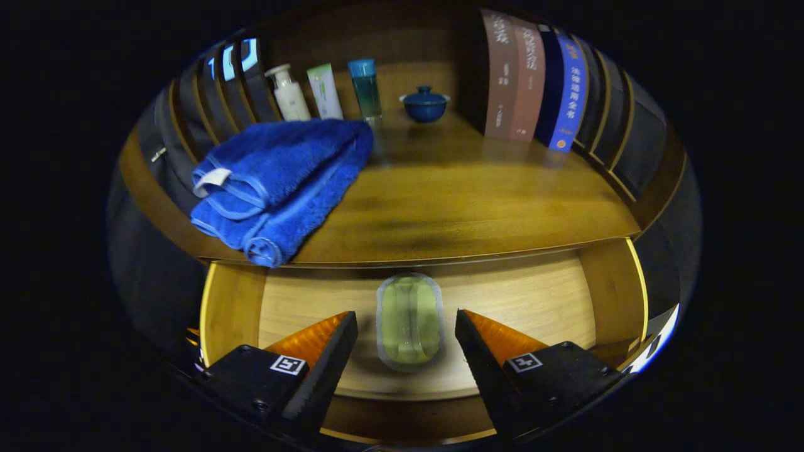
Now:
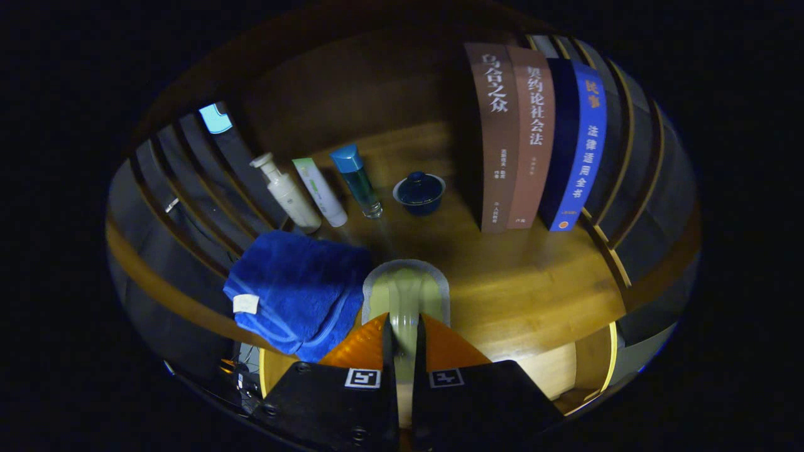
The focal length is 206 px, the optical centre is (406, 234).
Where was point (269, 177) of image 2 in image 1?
[279, 83]
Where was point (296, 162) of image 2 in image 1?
[310, 72]
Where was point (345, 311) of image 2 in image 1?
[335, 178]
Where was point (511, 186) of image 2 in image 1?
[513, 94]
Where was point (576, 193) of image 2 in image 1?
[570, 114]
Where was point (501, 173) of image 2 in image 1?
[504, 80]
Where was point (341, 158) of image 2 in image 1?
[355, 65]
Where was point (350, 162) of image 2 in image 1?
[363, 69]
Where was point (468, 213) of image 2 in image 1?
[470, 125]
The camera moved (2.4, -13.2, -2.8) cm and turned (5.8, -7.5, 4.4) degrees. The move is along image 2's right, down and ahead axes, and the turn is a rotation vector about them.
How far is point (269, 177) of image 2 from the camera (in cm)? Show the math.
Match in image 1: (279, 83)
Lens distortion: too large to triangulate
Depth: about 25.5 cm
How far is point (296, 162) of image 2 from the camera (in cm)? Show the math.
Match in image 1: (310, 72)
Lens distortion: too large to triangulate
Depth: about 25.7 cm
